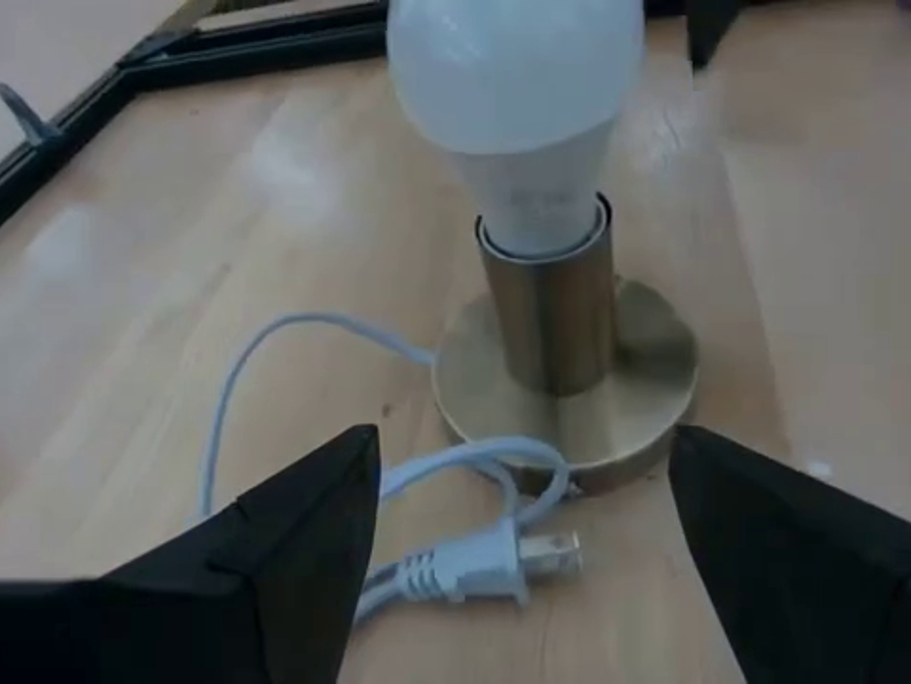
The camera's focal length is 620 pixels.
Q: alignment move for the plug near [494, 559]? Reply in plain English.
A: You point straight at the plug near [494, 559] after moving 0.003 m left and 0.063 m down.
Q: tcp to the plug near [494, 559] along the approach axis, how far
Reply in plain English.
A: Moving straight along its axis, the tool tip reaches the level of the plug near [494, 559] after 0.049 m.
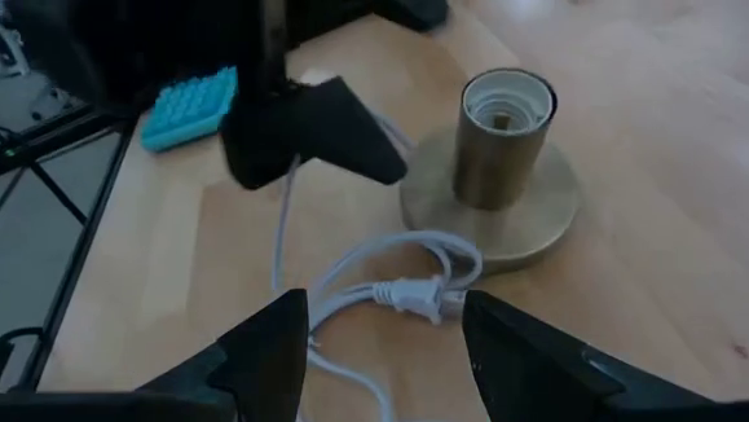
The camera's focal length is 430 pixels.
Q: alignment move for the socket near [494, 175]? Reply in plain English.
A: You point straight at the socket near [494, 175] after moving 0.064 m right and 0.009 m up.
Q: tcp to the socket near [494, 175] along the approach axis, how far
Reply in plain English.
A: Moving straight along its axis, the tool tip reaches the level of the socket near [494, 175] after 0.117 m.
